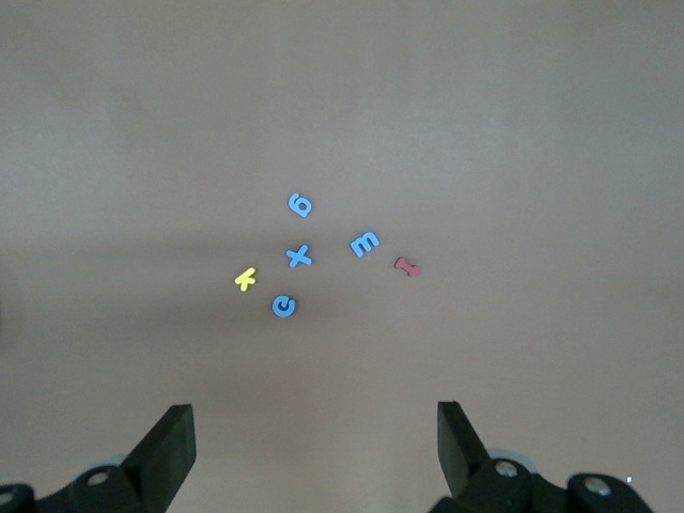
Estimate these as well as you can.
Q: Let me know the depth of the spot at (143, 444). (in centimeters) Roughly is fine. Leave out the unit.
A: 12
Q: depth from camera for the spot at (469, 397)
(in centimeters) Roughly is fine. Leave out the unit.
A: 64
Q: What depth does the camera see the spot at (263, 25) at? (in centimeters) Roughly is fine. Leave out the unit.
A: 55
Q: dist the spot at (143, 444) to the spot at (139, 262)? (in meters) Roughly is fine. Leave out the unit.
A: 0.54
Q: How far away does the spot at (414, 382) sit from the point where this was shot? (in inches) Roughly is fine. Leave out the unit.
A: 25
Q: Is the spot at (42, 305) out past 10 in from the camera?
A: yes
